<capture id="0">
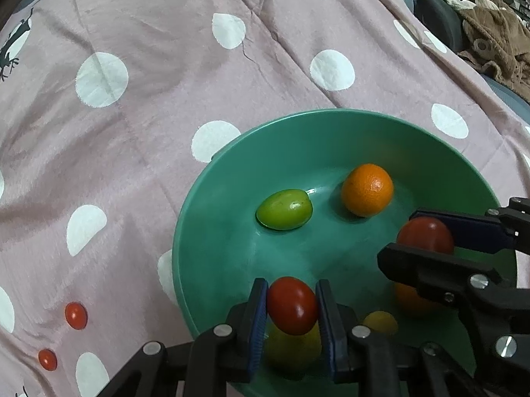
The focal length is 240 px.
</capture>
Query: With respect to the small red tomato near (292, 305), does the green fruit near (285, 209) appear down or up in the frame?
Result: up
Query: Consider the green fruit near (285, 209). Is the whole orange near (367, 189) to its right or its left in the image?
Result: right
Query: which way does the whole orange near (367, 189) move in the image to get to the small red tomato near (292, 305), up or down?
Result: down
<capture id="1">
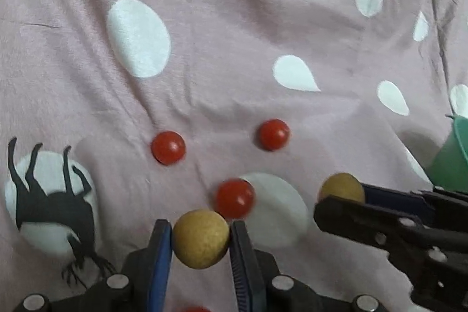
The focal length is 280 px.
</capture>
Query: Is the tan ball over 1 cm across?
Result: yes
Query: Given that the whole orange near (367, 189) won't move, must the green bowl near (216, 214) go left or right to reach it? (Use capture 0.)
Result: right
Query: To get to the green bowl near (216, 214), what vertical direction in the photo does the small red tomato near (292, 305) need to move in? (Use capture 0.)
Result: up
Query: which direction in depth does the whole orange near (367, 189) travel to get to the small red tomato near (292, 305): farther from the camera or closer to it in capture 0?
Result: closer
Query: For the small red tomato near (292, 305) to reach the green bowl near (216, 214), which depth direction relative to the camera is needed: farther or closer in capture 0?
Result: farther
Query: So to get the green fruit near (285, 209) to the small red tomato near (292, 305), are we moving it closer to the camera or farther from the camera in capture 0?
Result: closer
